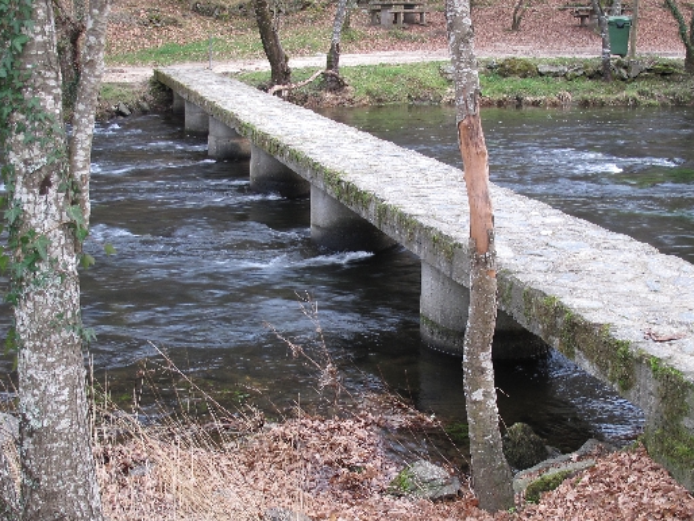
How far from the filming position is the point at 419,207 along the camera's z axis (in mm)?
10128

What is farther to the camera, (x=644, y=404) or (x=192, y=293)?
(x=192, y=293)

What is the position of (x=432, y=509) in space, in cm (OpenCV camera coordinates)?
(53, 154, 627)

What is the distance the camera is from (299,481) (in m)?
6.88

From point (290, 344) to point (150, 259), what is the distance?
463cm

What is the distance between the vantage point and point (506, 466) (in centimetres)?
612

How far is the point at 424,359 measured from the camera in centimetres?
969

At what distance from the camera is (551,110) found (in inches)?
1003

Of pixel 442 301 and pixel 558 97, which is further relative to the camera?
pixel 558 97

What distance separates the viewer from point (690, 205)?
15.3 metres

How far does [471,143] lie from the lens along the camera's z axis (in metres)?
5.64

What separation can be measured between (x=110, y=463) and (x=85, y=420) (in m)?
2.77

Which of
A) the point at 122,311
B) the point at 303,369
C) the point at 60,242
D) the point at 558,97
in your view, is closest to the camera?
the point at 60,242

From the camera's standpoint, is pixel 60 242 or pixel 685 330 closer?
pixel 60 242

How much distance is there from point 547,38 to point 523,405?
87.4 feet

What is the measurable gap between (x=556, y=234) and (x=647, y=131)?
13.9 m

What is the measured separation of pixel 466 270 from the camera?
8398mm

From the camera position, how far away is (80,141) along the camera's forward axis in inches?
252

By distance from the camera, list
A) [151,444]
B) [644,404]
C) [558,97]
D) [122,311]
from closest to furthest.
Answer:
[644,404]
[151,444]
[122,311]
[558,97]

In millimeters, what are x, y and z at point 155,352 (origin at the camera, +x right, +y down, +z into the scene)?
(-1811, 879, 9694)

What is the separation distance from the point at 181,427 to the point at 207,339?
7.39ft

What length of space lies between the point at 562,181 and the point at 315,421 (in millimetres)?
10247

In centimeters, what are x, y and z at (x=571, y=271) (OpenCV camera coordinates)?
(174, 9, 785)
